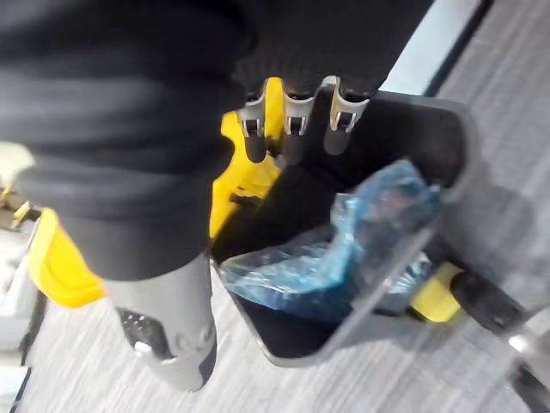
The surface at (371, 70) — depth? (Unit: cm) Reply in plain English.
The surface at (371, 70) lies at roughly 7.4 centimeters from the camera.
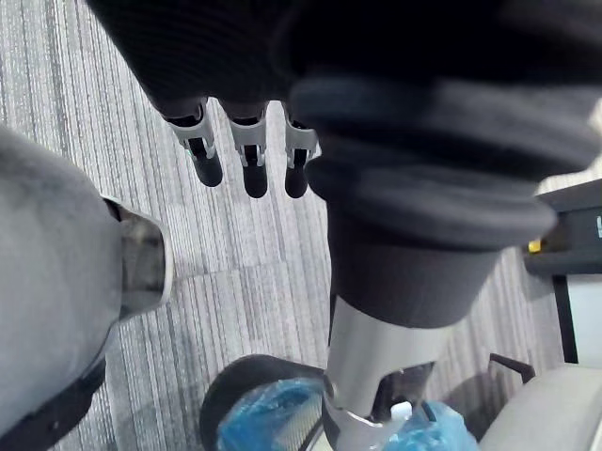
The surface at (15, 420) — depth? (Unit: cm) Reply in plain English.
The surface at (15, 420) lies at roughly 10.7 centimeters from the camera.
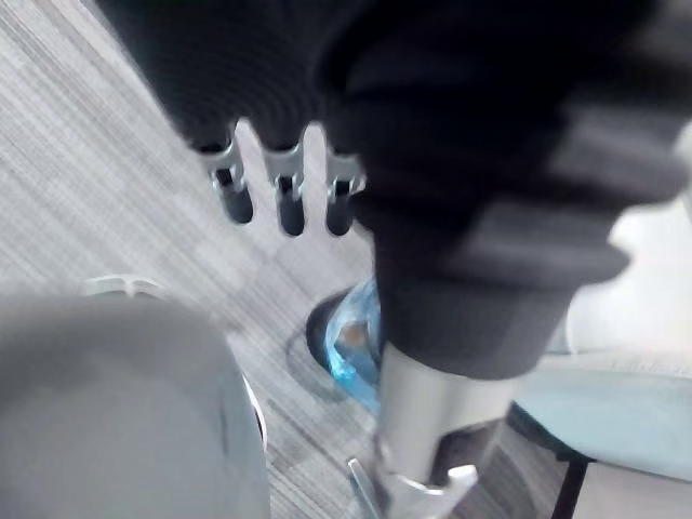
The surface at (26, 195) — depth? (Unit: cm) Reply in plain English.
The surface at (26, 195) lies at roughly 47.7 centimeters from the camera.
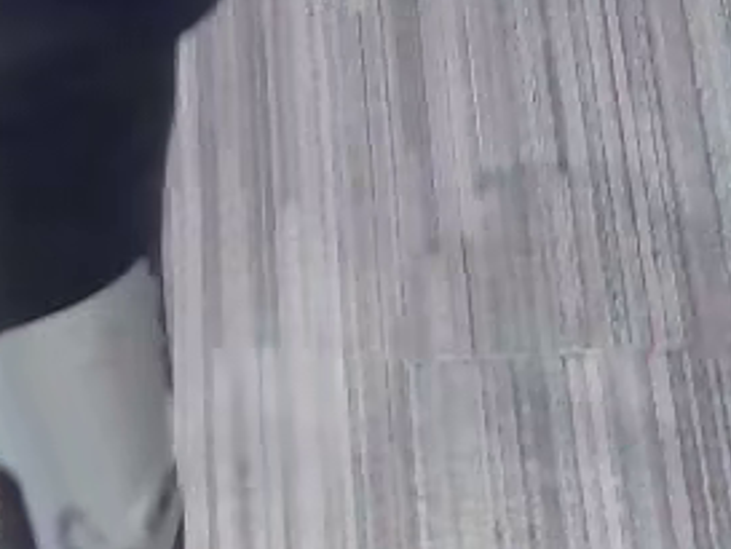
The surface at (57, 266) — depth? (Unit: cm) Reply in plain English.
The surface at (57, 266) lies at roughly 5.3 centimeters from the camera.
